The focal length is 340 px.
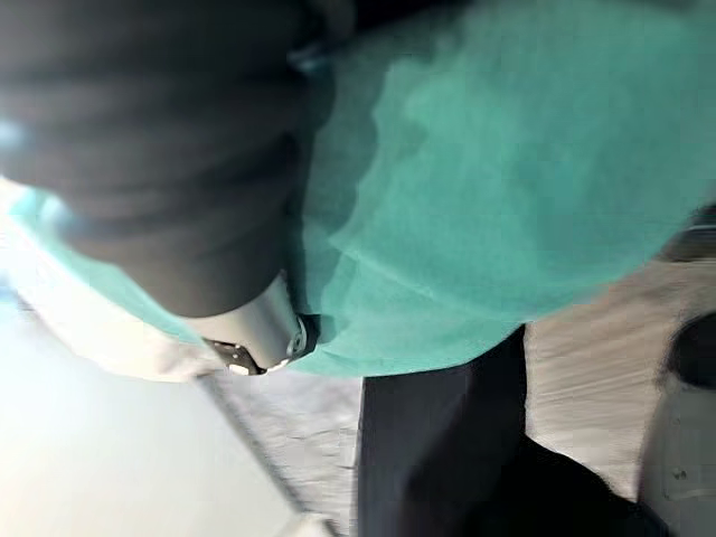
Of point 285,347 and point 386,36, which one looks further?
point 285,347

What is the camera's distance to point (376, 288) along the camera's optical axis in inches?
4.20

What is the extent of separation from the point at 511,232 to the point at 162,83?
0.082 meters

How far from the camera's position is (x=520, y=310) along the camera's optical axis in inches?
4.17

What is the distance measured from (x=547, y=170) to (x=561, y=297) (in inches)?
2.24

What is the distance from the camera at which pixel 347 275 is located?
0.106m

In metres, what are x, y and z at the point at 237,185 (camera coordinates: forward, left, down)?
(0.070, 0.023, -0.020)

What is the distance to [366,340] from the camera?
128 mm

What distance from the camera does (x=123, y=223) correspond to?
7.1 cm

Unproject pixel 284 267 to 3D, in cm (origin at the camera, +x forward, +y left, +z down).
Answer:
(10.2, 1.9, -0.4)

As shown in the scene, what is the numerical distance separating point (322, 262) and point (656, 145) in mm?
107

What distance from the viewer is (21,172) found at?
0.206 ft

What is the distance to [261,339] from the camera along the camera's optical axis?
113mm

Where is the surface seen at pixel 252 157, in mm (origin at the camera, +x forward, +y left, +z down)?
(68, 19, -25)

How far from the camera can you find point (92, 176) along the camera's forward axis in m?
0.061

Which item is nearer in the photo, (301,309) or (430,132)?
(430,132)

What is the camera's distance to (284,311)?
0.111m

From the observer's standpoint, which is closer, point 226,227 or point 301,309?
point 226,227

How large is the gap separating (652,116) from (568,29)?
0.055 meters

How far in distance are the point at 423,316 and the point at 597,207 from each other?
0.069 m
